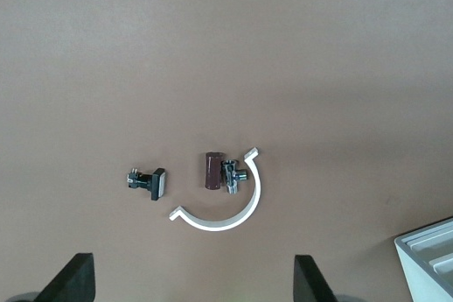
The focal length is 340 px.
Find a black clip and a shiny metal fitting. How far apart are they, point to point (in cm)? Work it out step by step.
Black clip: pixel (149, 182), depth ~ 59.1 cm
Shiny metal fitting: pixel (232, 176), depth ~ 59.1 cm
Difference across the image ~ 14.5 cm
Depth difference = 59.1 - 59.1 = 0.0 cm
Distance = sqrt(difference across the image**2 + depth difference**2) = sqrt(14.5**2 + 0.0**2) = 14.5 cm
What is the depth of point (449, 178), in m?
0.613
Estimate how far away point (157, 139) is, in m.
0.594
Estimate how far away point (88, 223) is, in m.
0.637
